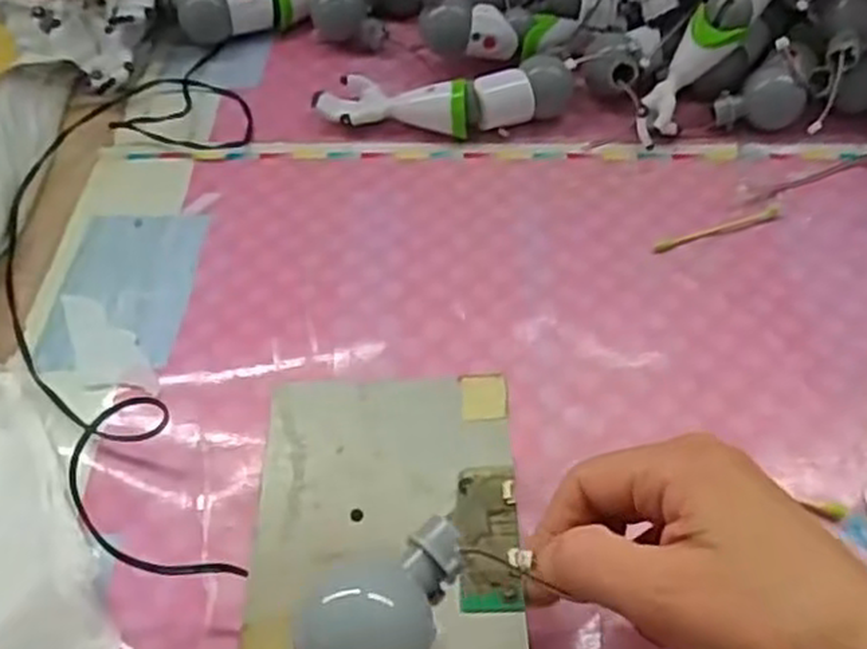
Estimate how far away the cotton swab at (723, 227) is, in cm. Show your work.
Opposite edges: (652, 252), (779, 210)
Actual size ≈ 7.0 cm
Size in pixels = sqrt((779 - 652)^2 + (252 - 210)^2) = 134 px
Focal length ≈ 860 px
Distance = focal length * actual size / size in pixels = 860 * 7.0 / 134 = 44.9 cm
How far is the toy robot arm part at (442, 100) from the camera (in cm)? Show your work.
Opposite edges: (312, 109), (574, 84)
Actual size ≈ 15.4 cm
Size in pixels = sqrt((574 - 312)^2 + (109 - 84)^2) = 263 px
Distance = focal length * actual size / size in pixels = 860 * 15.4 / 263 = 50.4 cm
